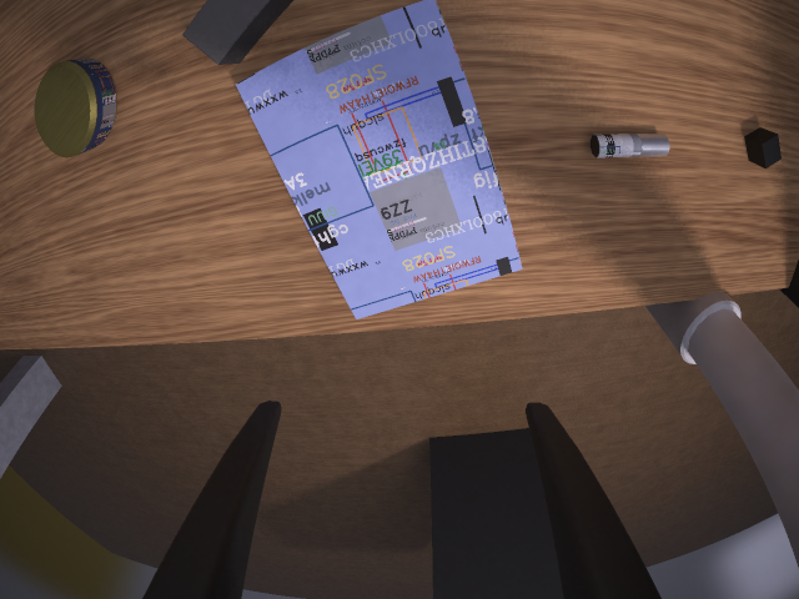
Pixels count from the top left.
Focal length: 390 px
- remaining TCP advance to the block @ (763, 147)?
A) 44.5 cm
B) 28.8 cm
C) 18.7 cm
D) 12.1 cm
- C
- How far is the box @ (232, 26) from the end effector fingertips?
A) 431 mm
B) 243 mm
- B
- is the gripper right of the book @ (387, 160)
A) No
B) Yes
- B
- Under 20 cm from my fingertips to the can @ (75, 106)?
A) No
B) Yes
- A
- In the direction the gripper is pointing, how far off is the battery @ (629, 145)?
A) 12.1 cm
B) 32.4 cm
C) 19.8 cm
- C
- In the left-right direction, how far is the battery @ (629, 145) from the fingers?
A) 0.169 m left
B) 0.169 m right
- B
